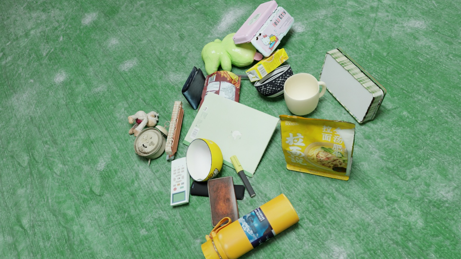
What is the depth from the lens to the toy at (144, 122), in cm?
106.5
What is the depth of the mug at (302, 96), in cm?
94.1
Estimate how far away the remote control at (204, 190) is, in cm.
89.4
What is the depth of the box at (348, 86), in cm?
91.4
